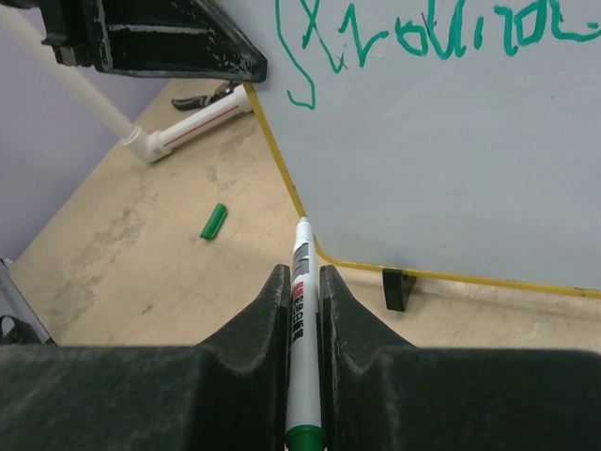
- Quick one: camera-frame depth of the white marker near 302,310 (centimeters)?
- 12.3 centimeters
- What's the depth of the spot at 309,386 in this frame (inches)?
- 3.7 inches
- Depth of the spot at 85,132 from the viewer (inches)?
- 26.4 inches
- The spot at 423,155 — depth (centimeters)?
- 21.7 centimeters
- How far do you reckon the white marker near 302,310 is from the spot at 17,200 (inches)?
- 26.6 inches
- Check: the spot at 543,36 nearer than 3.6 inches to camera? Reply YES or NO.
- NO
